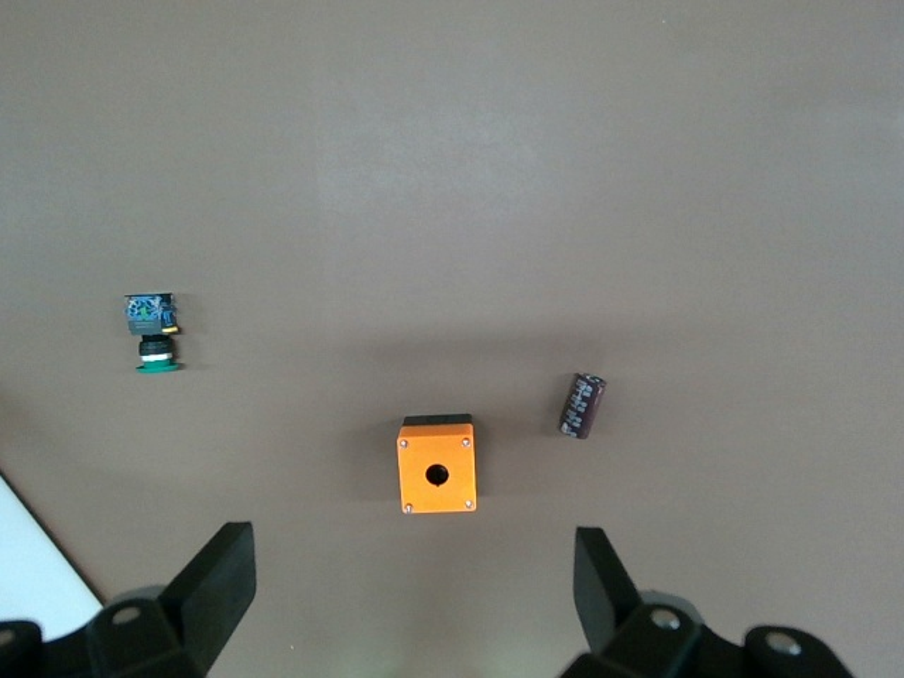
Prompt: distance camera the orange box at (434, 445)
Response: 20.2in.

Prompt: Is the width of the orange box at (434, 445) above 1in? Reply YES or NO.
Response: YES

